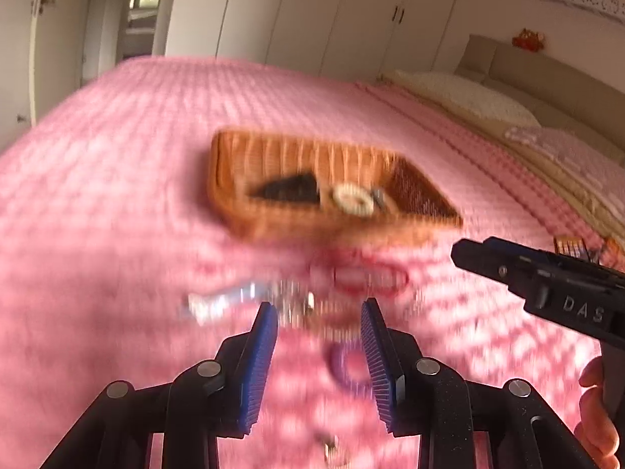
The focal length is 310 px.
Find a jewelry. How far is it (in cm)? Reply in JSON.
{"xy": [352, 198], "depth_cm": 39.0}
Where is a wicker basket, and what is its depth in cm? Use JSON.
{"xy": [246, 159], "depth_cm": 39.9}
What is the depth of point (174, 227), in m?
0.291
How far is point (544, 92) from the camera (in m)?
1.213
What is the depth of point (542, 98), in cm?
123.1
